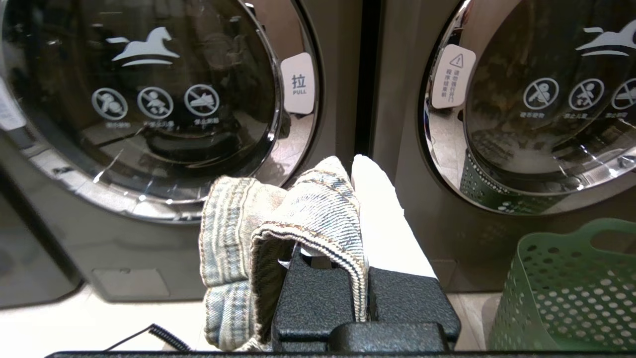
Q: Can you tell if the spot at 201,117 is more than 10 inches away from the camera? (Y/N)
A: Y.
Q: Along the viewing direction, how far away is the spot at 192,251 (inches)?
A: Close to 28.2 inches.
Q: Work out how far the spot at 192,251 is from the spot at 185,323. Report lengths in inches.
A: Just about 8.7 inches.
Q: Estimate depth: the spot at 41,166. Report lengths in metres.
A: It's 0.563 metres away.
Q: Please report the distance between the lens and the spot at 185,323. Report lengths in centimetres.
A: Estimated at 80.2 centimetres.
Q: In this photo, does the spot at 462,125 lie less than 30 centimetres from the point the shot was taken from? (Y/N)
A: N.
